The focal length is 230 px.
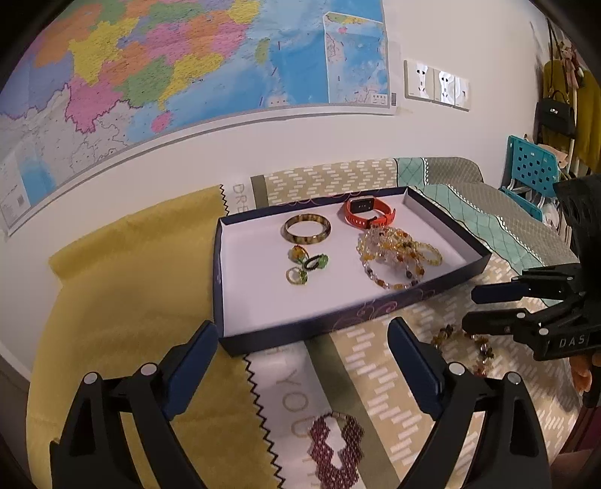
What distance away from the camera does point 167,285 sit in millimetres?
243

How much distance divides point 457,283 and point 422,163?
0.347 m

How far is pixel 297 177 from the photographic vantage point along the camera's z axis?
1.227 feet

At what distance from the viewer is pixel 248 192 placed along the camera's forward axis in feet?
1.186

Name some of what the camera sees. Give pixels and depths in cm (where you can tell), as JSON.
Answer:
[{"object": "amber bead bracelet", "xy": [462, 342]}, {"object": "map", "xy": [188, 64]}, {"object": "blue chair", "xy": [530, 169]}, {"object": "orange watch", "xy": [368, 211]}, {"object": "tortoiseshell bangle", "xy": [307, 227]}, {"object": "navy tray", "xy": [338, 320], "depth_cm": 17.6}]

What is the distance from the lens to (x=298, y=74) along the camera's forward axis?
0.933 ft

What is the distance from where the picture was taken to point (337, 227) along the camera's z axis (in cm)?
30.2

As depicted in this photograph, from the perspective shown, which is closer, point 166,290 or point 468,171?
point 166,290

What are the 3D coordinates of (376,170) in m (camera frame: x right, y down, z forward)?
(0.148, -0.174, 0.412)

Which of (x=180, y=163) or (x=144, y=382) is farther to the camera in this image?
(x=180, y=163)

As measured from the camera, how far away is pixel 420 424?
0.118 metres

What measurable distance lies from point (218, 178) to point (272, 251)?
18.2 cm

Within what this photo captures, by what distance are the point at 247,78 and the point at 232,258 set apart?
0.906ft

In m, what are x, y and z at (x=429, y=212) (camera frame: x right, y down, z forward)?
(0.190, -0.070, 0.297)

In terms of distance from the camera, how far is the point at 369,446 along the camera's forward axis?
11.3cm

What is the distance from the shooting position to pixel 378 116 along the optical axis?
0.368m

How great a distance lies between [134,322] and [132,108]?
31.3cm

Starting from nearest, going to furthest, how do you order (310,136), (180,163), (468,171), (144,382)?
(144,382) < (180,163) < (310,136) < (468,171)
